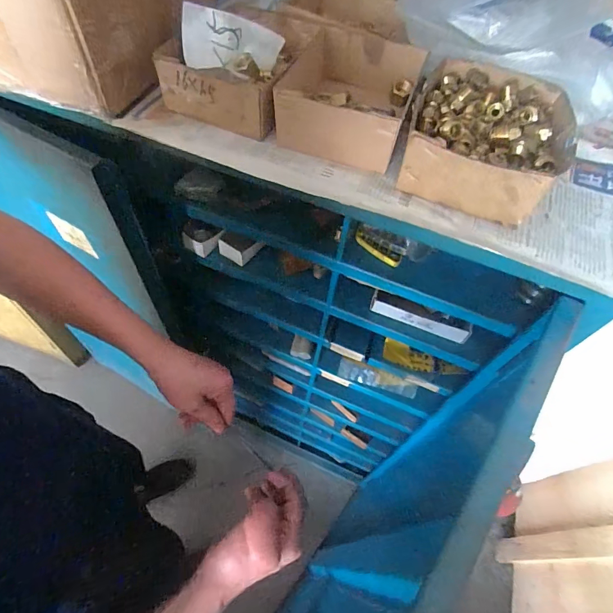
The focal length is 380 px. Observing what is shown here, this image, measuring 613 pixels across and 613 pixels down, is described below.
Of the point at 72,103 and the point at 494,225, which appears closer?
the point at 494,225

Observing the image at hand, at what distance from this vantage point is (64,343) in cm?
128.8

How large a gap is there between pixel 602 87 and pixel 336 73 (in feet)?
1.05

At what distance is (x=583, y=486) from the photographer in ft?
3.31

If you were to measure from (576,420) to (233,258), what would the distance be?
1.02 meters

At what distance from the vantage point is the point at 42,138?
0.42m

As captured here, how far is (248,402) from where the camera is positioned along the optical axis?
113.7 centimetres

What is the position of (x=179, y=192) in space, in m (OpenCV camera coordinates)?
(-0.170, -0.152, 0.512)

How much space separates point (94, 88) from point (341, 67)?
266 mm

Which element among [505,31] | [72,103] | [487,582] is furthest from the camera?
[487,582]

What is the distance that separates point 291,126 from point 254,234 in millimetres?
181

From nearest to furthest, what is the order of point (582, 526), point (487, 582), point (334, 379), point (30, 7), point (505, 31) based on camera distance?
point (30, 7) → point (505, 31) → point (334, 379) → point (582, 526) → point (487, 582)

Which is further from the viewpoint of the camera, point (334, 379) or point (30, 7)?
point (334, 379)

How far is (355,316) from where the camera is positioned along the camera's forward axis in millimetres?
562

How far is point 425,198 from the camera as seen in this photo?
358 mm

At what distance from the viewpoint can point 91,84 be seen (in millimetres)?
365

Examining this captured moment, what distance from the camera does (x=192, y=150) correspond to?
0.38 meters

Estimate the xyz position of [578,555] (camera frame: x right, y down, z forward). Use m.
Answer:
(0.587, 0.539, 0.828)

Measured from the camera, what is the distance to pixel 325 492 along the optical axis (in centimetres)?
124.4

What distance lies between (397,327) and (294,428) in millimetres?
720

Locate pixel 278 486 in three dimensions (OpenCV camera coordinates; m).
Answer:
(-0.031, 0.194, 0.414)

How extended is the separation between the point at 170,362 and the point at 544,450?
113.5 centimetres

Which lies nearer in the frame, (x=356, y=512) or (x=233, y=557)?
(x=233, y=557)
